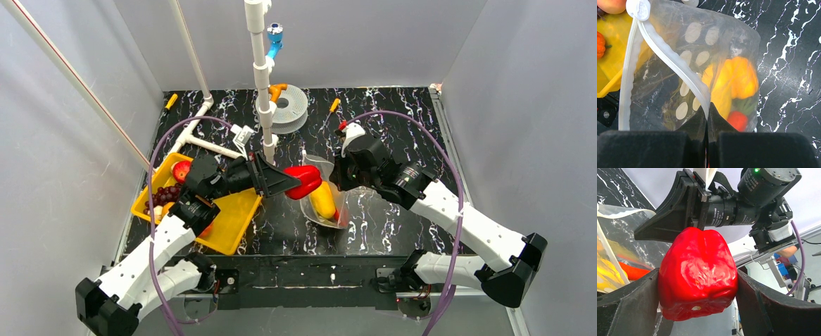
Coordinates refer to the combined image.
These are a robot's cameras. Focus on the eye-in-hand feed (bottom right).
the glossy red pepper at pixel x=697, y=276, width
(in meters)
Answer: 0.063 m
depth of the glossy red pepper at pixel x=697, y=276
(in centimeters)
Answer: 10.9 cm
